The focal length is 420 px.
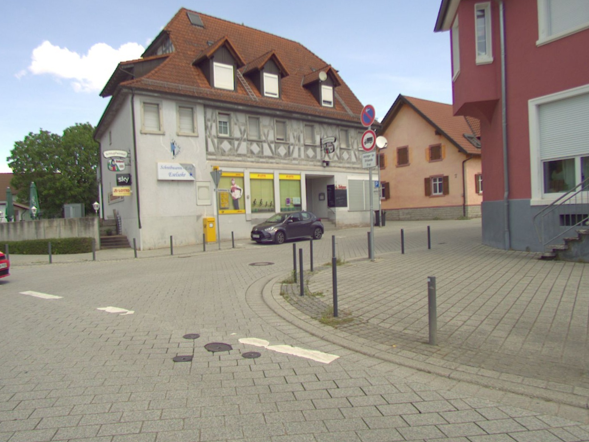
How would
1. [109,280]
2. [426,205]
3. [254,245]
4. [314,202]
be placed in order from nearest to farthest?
[109,280] → [254,245] → [314,202] → [426,205]

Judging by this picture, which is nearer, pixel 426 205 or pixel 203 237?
pixel 203 237

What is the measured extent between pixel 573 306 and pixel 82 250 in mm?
18709

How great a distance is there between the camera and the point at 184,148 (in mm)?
20884

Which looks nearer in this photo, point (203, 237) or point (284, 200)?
point (203, 237)

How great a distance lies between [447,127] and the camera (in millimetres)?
35906

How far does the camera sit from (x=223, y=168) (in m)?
22.4

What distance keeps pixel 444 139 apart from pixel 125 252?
1047 inches

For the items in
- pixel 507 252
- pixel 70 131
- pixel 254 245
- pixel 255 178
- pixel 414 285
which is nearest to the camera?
pixel 414 285

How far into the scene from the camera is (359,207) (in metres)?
29.6

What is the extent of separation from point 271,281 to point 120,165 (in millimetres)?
13382

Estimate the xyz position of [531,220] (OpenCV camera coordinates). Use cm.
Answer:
(647, -2, 1227)

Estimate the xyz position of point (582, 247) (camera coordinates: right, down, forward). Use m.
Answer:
(6.48, 0.59, 10.23)

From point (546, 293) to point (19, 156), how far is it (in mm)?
63606

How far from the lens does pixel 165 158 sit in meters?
20.2

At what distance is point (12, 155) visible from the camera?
2166 inches

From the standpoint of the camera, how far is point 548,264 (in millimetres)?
10195

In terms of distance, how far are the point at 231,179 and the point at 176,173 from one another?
11.0ft

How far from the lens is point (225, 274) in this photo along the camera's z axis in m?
10.7

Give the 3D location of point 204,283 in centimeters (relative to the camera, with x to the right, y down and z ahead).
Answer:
(-201, 135, 928)

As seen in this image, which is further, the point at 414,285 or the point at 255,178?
the point at 255,178

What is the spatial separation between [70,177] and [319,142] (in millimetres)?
42516

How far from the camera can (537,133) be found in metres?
12.1
